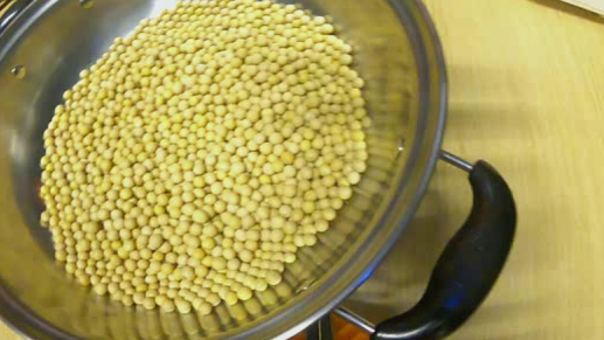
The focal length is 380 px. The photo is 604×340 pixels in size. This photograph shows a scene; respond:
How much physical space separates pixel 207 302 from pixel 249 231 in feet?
0.14

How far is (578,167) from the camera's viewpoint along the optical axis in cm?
17.9

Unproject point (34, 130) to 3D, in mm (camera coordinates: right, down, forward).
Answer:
(-182, -28, 206)

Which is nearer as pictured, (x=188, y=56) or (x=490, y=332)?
(x=490, y=332)

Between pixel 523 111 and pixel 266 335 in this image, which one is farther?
pixel 523 111

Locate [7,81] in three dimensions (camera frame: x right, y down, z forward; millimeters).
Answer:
(-202, -66, 191)

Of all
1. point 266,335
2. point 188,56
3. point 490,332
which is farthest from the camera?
point 188,56

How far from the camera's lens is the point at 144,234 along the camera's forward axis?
6.82 inches

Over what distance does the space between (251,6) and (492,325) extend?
9.77 inches

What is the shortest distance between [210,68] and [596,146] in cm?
24.4

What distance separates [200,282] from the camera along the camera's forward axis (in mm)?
159

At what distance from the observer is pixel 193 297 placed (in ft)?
0.51

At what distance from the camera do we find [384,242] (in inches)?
4.21

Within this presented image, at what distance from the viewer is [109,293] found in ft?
0.53

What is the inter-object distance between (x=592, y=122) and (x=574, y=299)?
13.0 cm

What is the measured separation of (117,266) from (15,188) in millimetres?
101

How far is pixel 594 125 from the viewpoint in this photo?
0.619 feet

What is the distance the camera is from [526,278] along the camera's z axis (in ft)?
0.52

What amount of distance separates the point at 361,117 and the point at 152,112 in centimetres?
11.9

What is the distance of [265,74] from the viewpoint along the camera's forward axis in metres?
0.20

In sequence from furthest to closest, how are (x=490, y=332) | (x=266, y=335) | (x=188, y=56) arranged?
(x=188, y=56) → (x=490, y=332) → (x=266, y=335)

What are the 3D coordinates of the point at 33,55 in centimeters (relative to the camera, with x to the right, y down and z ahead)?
(-18.7, -8.7, 19.9)
